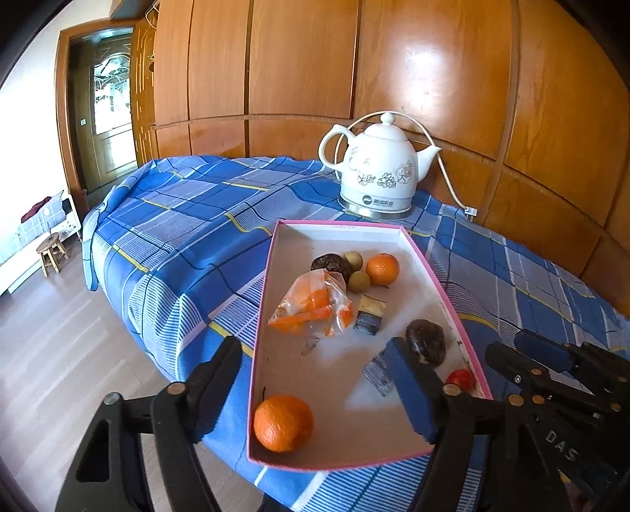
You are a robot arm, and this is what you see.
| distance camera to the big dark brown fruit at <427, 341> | 7 in. |
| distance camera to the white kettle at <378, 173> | 15 in. |
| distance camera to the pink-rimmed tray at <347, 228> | 14 in. |
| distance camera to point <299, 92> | 21 in. |
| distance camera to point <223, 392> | 3 in. |
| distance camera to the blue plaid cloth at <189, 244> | 12 in. |
